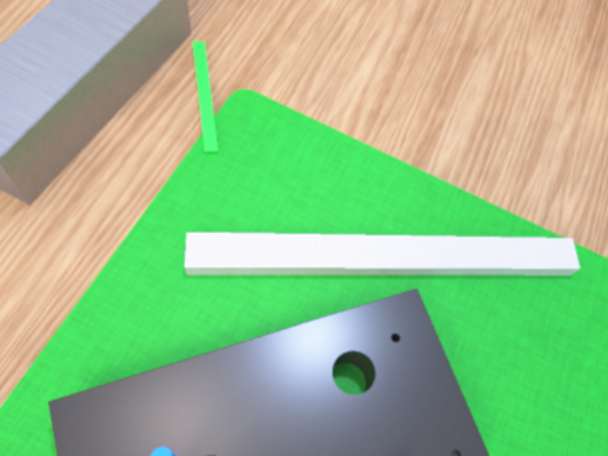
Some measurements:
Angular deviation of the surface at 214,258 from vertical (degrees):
90°
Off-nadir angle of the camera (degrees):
27°
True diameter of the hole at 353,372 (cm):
2.2 cm
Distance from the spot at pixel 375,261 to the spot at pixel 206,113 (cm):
14.7 cm
